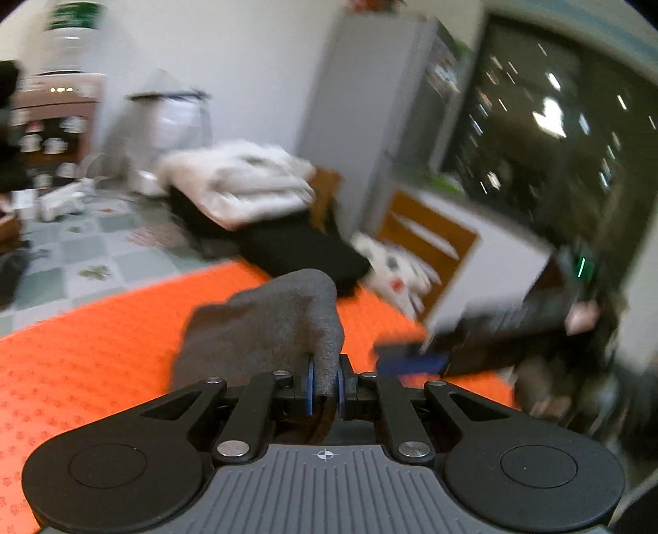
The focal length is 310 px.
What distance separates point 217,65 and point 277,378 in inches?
48.65

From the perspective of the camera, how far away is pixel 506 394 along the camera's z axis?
16.42 inches

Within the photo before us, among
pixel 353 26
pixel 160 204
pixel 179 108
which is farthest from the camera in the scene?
pixel 353 26

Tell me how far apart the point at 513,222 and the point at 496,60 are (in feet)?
3.345

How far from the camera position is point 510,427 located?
0.206 ft

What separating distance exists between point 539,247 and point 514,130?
692 millimetres

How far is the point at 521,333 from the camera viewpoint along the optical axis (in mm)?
174

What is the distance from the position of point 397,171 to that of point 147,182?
3.469 feet

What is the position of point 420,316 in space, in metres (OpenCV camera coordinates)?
(0.363, 0.112, 1.127)

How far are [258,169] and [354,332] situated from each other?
349 mm

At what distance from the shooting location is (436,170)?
1.652 meters

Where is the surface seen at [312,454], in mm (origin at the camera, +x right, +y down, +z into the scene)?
(-3, 37, 61)

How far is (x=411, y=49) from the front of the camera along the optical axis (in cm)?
98.5

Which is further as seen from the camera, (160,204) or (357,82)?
(357,82)

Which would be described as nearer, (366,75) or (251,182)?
(251,182)

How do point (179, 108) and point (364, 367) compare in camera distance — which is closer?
point (364, 367)

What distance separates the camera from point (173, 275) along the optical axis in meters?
0.458

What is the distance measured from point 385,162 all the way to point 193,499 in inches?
52.89

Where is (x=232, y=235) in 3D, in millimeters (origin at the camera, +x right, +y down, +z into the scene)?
(-167, -92, 538)

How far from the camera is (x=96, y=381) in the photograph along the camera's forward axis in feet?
0.809

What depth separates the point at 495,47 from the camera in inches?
47.99

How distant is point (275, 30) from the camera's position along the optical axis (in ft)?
3.143

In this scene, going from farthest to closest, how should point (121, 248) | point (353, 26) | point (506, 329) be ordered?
point (353, 26), point (121, 248), point (506, 329)
